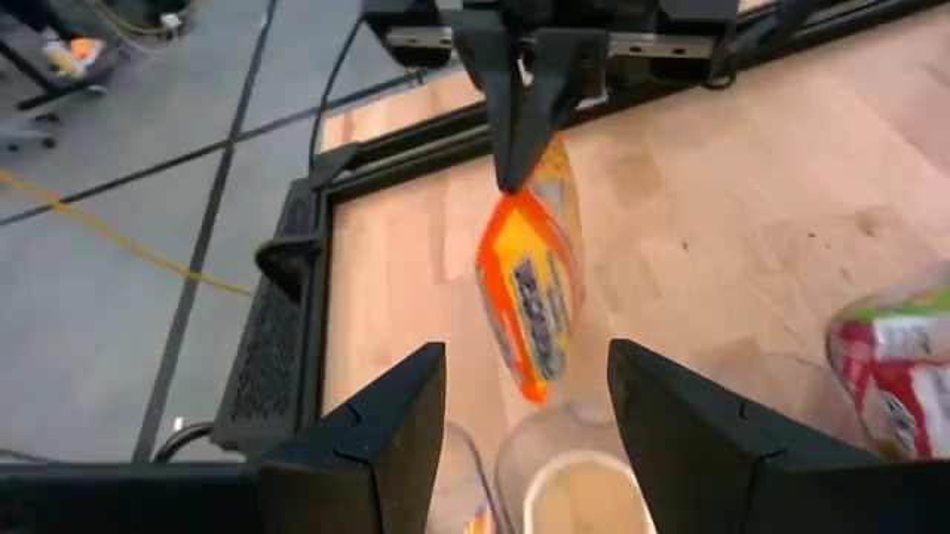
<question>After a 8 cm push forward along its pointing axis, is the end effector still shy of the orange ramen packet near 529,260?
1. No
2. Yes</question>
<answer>2. Yes</answer>
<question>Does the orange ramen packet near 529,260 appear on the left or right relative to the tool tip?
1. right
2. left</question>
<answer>1. right</answer>
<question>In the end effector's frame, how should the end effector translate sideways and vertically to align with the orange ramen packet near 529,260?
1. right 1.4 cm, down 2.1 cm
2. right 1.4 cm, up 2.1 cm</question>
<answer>1. right 1.4 cm, down 2.1 cm</answer>
